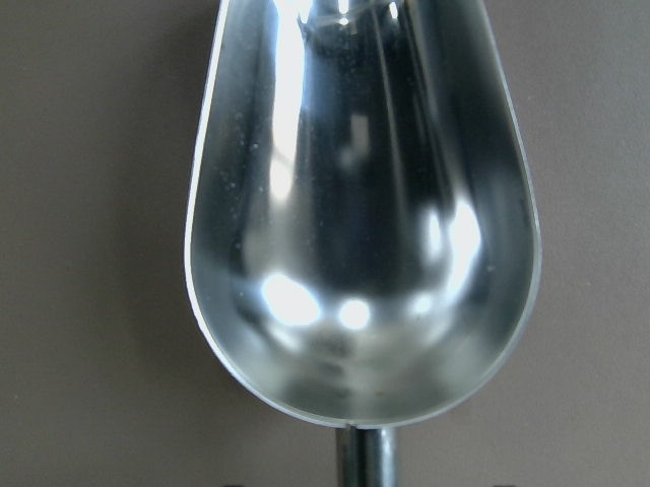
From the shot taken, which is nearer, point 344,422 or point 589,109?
point 344,422

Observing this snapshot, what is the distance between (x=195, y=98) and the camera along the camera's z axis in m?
0.166

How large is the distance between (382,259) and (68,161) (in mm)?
117

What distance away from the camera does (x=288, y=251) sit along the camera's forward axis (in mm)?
155

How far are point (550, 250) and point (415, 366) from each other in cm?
7.0

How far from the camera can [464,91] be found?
0.158 meters

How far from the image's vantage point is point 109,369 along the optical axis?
0.179 m

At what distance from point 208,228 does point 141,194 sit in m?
0.043

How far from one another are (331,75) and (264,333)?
0.290 feet

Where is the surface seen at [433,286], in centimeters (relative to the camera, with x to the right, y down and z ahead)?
(3.5, 1.5, 15.4)

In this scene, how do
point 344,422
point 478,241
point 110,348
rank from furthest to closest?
point 110,348, point 478,241, point 344,422

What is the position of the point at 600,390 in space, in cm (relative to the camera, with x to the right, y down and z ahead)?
(10.4, 5.6, 17.7)

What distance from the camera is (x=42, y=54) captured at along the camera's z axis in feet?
0.539

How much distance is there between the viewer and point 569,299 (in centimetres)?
17.3

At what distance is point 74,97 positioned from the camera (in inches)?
6.53

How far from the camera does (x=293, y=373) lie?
0.139 m

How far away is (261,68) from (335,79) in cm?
2.5

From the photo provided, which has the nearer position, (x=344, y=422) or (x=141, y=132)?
(x=344, y=422)

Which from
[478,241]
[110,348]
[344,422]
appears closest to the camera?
[344,422]

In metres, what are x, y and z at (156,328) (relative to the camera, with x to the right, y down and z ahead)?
(-0.064, 0.032, 0.176)

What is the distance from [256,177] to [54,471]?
14.3 cm

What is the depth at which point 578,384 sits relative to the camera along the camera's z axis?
177 millimetres

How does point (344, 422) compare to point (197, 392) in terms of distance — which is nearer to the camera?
point (344, 422)
